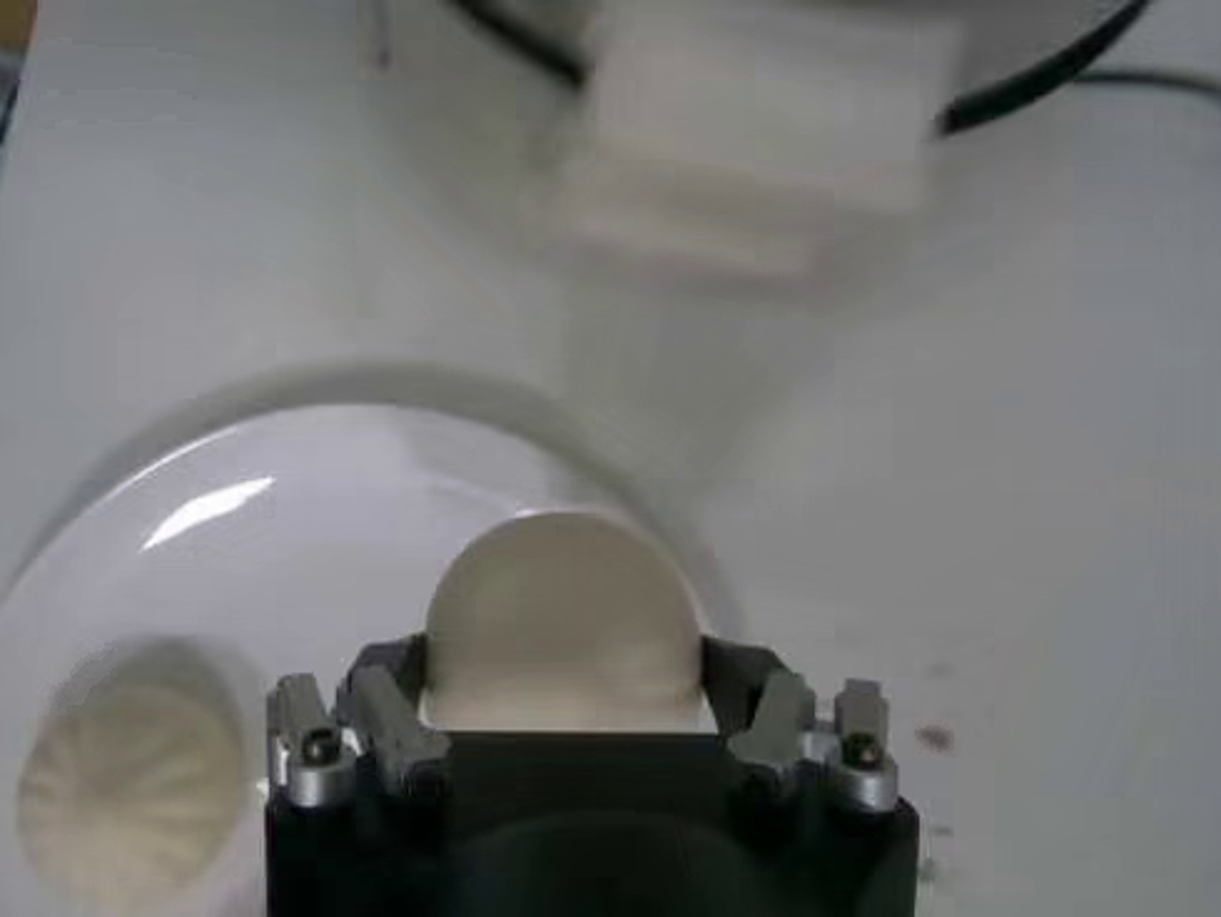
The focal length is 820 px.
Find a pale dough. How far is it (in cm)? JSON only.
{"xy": [130, 788], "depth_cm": 28.7}
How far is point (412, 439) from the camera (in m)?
0.341
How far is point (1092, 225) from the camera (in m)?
0.401
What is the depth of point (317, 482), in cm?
34.2
